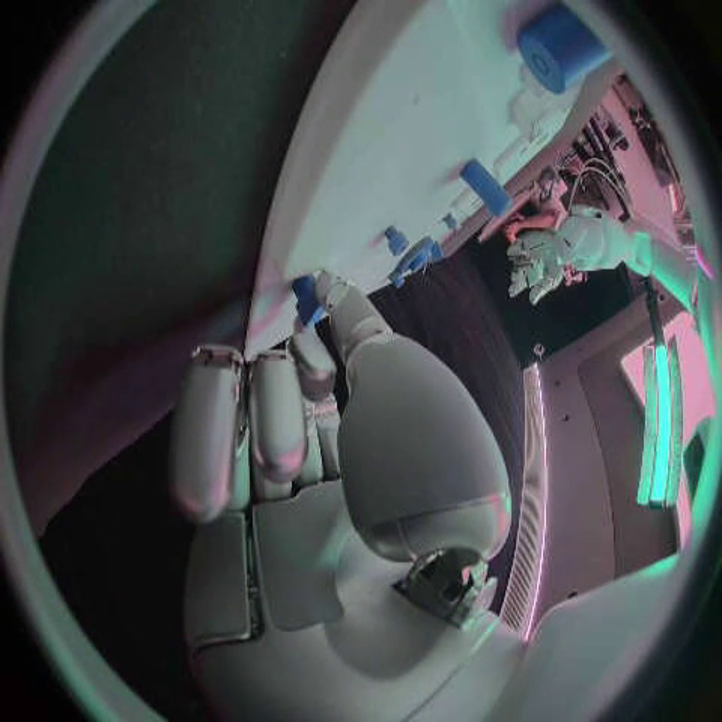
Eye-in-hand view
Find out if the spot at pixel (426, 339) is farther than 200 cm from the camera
nope
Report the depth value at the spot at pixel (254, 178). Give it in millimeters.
approximately 61 mm
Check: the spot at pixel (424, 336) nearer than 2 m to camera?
yep
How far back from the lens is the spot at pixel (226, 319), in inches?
approximately 4.7 in
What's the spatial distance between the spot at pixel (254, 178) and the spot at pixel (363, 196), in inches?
approximately 1.9 in
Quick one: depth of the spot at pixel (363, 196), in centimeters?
approximately 8.1 cm
